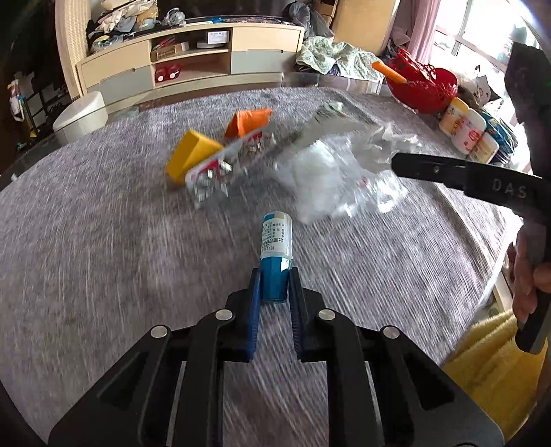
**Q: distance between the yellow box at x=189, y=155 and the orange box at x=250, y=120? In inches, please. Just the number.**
2.7

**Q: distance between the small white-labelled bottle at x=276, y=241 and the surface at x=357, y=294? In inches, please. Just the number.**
2.6

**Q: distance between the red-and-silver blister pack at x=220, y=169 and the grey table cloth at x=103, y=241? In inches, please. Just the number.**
4.4

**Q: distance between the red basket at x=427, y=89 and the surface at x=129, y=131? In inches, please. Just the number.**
22.2

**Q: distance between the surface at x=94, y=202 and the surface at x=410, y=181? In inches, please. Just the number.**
13.0

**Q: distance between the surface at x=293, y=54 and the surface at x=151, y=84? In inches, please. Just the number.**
37.7

